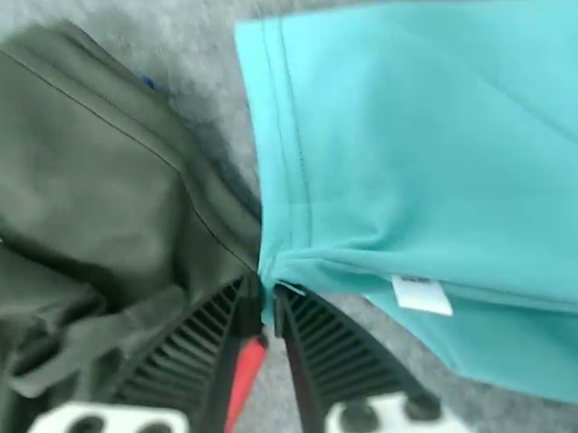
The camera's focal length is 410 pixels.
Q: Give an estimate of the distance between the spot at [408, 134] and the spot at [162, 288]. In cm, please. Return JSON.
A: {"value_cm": 10}
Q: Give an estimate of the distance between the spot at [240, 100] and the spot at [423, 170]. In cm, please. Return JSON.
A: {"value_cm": 7}
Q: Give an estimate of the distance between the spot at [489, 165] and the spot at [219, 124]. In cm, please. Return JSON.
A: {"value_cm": 10}
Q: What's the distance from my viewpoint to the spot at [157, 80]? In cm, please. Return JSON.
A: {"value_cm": 16}
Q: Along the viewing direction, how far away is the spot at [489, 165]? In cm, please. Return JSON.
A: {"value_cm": 13}
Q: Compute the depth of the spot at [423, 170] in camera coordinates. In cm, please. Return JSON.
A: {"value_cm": 13}
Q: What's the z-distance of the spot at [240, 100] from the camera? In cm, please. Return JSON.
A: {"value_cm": 16}
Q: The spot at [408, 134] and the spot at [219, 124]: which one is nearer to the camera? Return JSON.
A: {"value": "spot at [408, 134]"}
